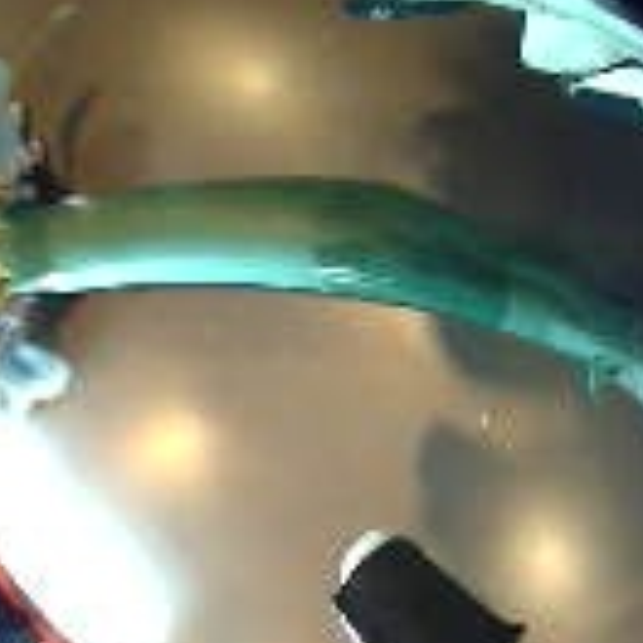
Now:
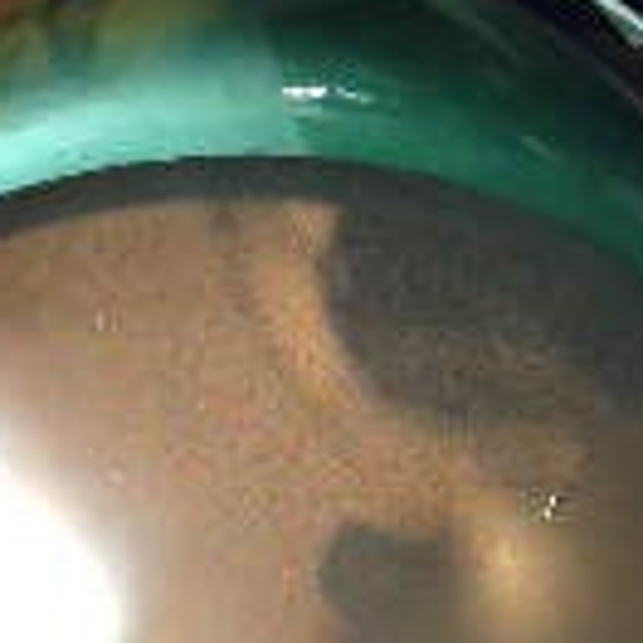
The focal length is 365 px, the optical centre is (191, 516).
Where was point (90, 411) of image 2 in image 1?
[203, 399]
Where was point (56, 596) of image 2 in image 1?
[154, 544]
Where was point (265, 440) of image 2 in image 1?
[316, 414]
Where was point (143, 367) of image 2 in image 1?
[242, 372]
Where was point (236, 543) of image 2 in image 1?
[298, 482]
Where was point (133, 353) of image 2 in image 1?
[236, 363]
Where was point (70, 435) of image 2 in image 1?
[186, 416]
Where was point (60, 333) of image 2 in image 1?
[185, 349]
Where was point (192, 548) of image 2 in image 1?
[269, 488]
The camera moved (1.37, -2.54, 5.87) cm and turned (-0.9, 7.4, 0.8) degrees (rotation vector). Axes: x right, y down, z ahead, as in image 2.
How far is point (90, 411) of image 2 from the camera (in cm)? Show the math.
Same point in image 1: (203, 399)
Lens distortion: small
Without the rotation = (203, 399) rotated by (0.9, -7.4, -0.8) degrees = (154, 392)
Shift in x = 154 - 90 = 64 px
Pixels from centre = 154 - 191 = -37 px
Depth = (focal length · move right - pixels from centre · move ahead) / shift = (365 · 1.37 - (-37) · 5.87) / 64 = (500.05 - (-217.19)) / 64 = 717.24 / 64 = 11.2 cm
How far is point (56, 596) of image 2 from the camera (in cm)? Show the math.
Same point in image 1: (154, 544)
Lens distortion: too large to triangulate
Depth ≈ 17.6 cm
